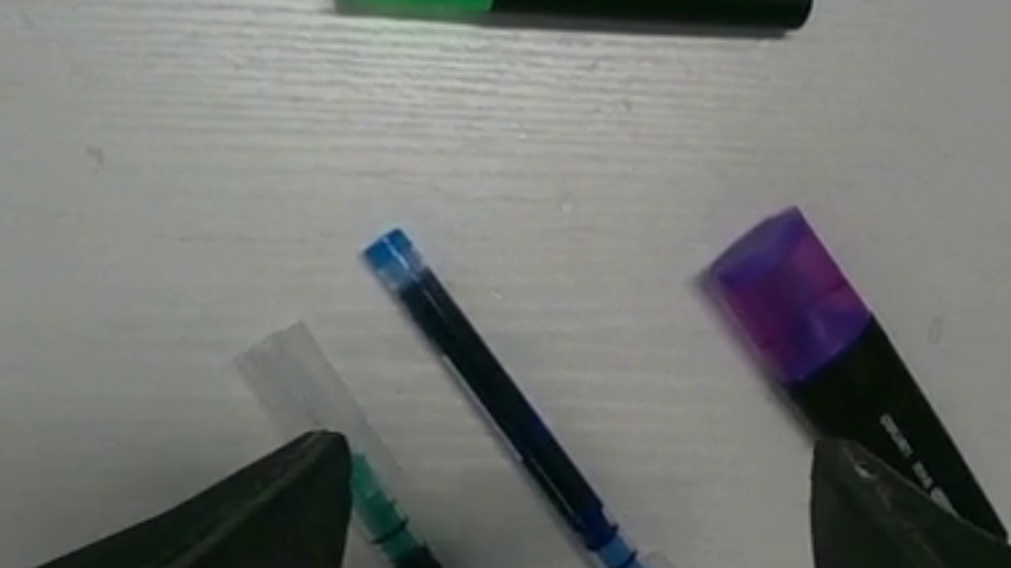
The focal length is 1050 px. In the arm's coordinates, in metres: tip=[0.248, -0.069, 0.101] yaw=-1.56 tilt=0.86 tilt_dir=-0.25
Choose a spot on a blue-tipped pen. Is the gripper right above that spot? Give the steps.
Blue-tipped pen: pixel (540, 468)
Going straight down, the gripper lands at: (480, 394)
Gap right in the image ≈ 0.014 m
Gap up in the image ≈ -0.018 m
Image right, in the arm's axes = (cos(yaw), sin(yaw)) = (cos(-1.56), sin(-1.56)) = (0.011, -1.000)
Image up, in the arm's axes = (-sin(yaw), cos(yaw)) = (1.000, 0.011)
Move = gap right × image right + gap up × image up = 0.014 × (0.011, -1.000) + (-0.018) × (1.000, 0.011) = (-0.018, -0.014) m
Target = tip + move = (0.248, -0.069) + (-0.018, -0.014) = (0.230, -0.083) m
Length of the move = √((-0.018)² + (-0.014)²) = 0.023 m
Lined up (within 0.02 m)? 0.023 ≥ 0.02, so no
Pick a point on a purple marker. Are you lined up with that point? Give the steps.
Purple marker: pixel (846, 358)
Going straight down, the gripper lands at: (480, 394)
Gap right in the image ≈ 0.084 m
Gap up in the image ≈ 0.006 m
Image right, in the arm's axes = (cos(yaw), sin(yaw)) = (cos(-1.56), sin(-1.56)) = (0.011, -1.000)
Image up, in the arm's axes = (-sin(yaw), cos(yaw)) = (1.000, 0.011)
Move = gap right × image right + gap up × image up = 0.084 × (0.011, -1.000) + 0.006 × (1.000, 0.011) = (0.007, -0.084) m
Target = tip + move = (0.248, -0.069) + (0.007, -0.084) = (0.255, -0.153) m
Length of the move = √(0.007² + (-0.084)²) = 0.084 m
Lined up (within 0.02 m)? 0.084 ≥ 0.02, so no
